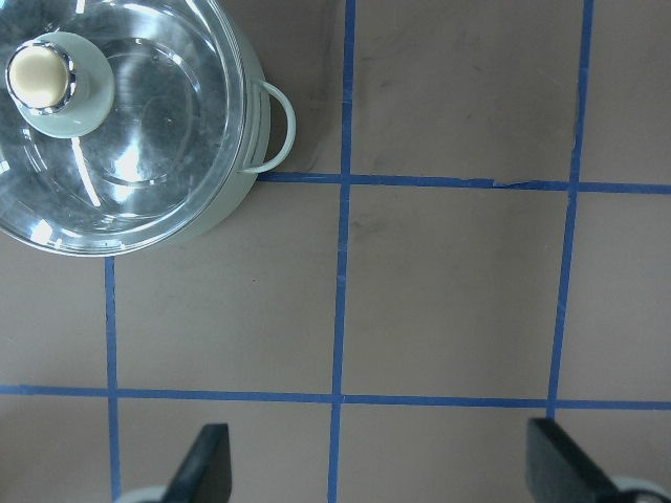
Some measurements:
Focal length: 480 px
In this image, the depth of the spot at (299,406) is roughly 20.8 in.
Measured from the camera, the spot at (613,436) is 21.2 in away.
Comparing the spot at (489,412) and the spot at (598,475), the more distant object is the spot at (489,412).
The actual distance between the spot at (613,436) and the spot at (489,412) is close to 5.7 in.
From the viewpoint of this photo, the spot at (329,377) is 20.7 in away.
The spot at (258,197) is at a depth of 19.6 in.
